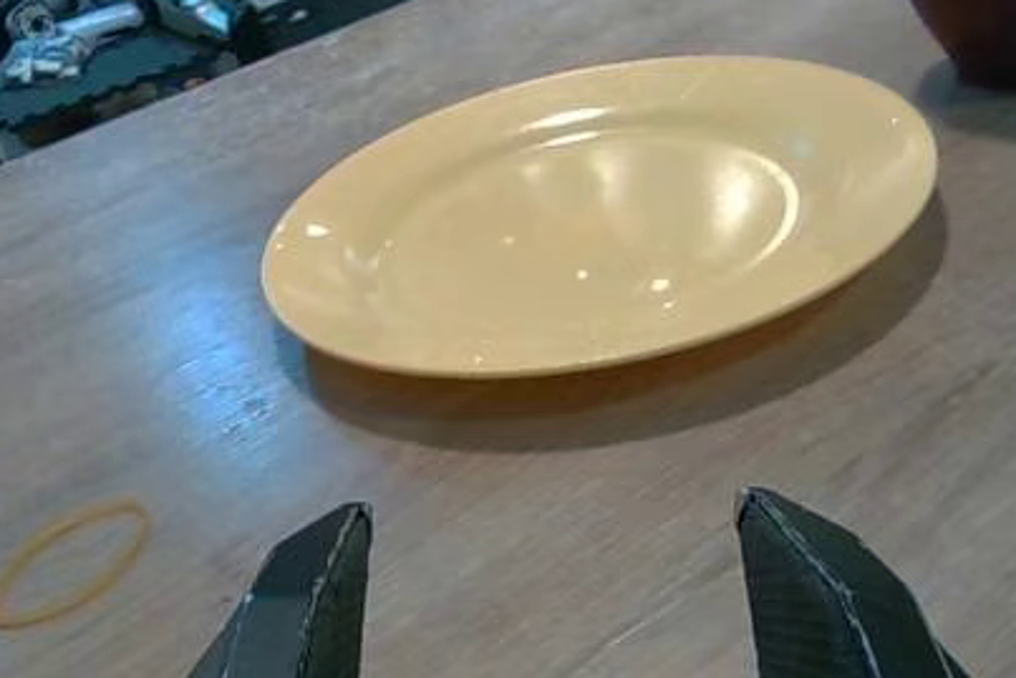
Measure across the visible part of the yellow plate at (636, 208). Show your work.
Real span ~ 20.2 cm
Edge pixels: (263, 283), (932, 149)
Apparent span = sqrt((932 - 263)**2 + (283 - 149)**2) = 682 px
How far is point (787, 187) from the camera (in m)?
0.32
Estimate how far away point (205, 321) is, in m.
0.35
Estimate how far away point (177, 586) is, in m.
0.24
